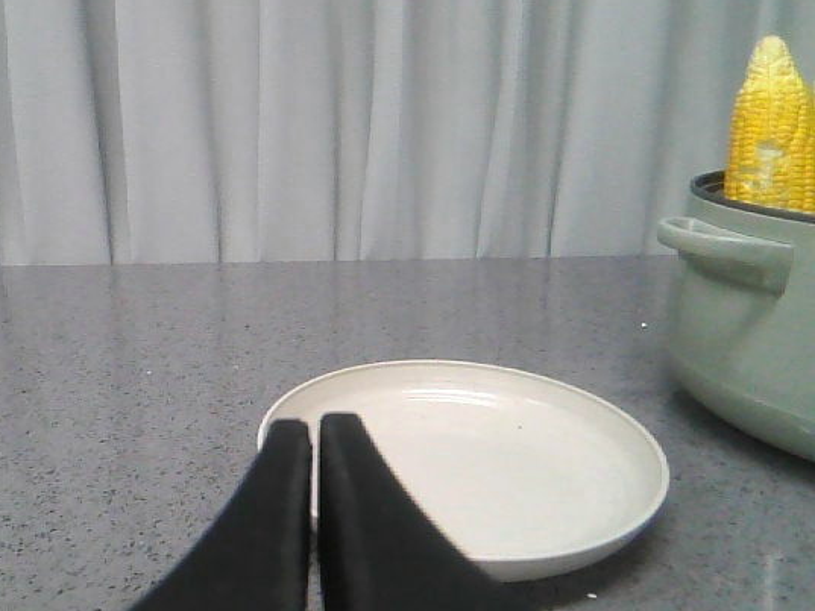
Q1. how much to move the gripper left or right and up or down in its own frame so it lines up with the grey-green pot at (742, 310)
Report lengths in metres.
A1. right 0.227, down 0.090

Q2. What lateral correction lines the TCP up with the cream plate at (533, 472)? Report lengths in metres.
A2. right 0.115

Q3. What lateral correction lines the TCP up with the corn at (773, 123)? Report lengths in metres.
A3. right 0.267

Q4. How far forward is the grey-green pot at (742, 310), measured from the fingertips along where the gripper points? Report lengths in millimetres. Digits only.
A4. 256

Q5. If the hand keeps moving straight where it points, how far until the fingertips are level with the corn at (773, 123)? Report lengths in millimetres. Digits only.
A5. 329

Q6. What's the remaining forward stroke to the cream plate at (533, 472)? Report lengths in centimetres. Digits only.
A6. 21.7

